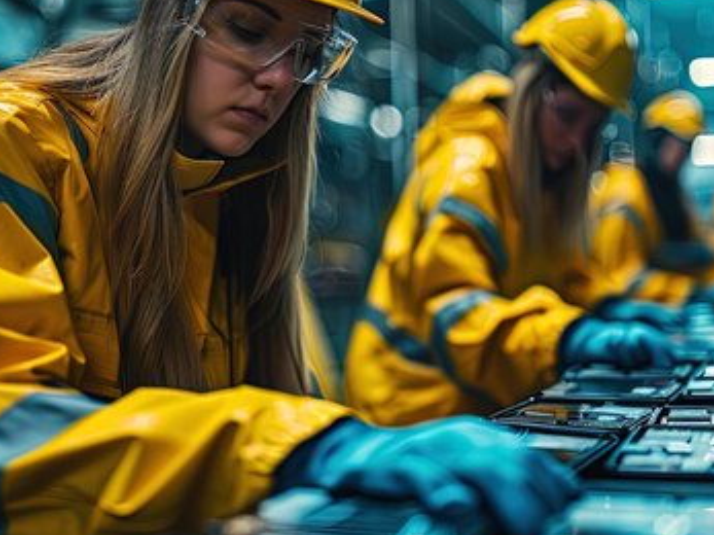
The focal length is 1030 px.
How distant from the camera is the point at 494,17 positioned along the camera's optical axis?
256 inches

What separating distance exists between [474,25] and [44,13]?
3253mm

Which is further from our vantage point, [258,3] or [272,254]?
[272,254]

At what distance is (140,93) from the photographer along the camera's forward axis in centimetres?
118

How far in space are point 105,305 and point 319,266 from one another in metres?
4.35

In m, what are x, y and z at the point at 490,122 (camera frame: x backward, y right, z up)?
(-2.52, 0.33, 0.36)

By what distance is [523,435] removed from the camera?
45.7 inches

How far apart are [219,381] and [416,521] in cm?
67

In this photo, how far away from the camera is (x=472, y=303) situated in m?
2.08

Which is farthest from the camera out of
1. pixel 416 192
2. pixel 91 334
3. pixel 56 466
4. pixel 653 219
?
pixel 653 219

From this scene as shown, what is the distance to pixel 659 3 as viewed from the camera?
5820 mm

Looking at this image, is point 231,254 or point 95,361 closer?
point 95,361

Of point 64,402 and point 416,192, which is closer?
point 64,402

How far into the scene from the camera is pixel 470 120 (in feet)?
8.34

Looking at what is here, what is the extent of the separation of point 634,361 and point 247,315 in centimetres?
80

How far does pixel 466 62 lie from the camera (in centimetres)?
637

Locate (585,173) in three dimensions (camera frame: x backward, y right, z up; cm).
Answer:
(-261, 58, 24)

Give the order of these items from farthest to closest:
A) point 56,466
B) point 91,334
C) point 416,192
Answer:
point 416,192 > point 91,334 > point 56,466

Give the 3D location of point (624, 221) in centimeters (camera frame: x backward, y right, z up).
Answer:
(-436, 113, 20)

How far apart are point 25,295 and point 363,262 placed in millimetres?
4578

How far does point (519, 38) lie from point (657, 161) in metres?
2.58

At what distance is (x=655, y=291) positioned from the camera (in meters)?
4.17

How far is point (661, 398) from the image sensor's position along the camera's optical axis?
1451 mm
